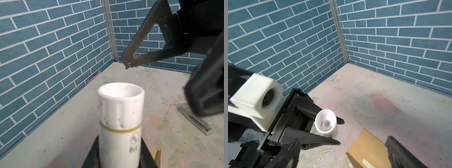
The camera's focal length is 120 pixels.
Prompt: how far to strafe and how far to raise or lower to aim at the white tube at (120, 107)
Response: right 0.2 cm, up 4.8 cm

